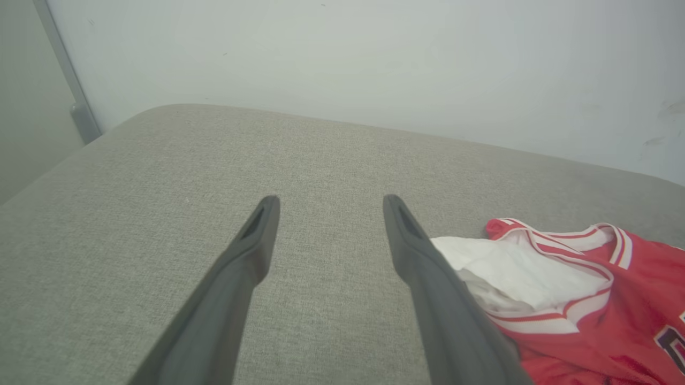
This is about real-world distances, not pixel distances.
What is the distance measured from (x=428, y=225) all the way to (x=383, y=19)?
43.1 cm

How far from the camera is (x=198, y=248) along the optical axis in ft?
0.735

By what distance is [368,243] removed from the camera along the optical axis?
24.8cm

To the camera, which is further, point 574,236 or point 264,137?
point 264,137

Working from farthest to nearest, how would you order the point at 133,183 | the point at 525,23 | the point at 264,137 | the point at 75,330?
the point at 525,23
the point at 264,137
the point at 133,183
the point at 75,330

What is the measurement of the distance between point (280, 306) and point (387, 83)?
1.687 feet

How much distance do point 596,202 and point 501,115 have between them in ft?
1.025

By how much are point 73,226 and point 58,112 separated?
0.610m

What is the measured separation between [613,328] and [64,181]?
534 mm

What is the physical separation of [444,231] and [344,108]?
0.428 m

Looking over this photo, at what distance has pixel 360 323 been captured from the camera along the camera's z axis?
0.641 feet

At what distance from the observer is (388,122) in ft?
2.069

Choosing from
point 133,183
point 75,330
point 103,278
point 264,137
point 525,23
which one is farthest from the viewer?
point 525,23

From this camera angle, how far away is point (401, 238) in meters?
0.083

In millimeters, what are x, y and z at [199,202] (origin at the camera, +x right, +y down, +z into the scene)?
(-143, 19, 264)

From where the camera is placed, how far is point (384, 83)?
576 millimetres

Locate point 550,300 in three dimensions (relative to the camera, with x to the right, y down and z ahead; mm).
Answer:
(145, 80, 174)

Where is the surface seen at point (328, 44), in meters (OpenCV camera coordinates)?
(-0.025, -0.289, 0.538)

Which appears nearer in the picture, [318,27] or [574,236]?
[574,236]

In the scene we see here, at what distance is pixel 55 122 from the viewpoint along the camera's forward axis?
0.594 metres

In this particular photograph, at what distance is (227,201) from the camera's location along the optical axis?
10.60 inches

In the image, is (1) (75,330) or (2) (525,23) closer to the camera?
(1) (75,330)

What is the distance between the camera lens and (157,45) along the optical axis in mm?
564
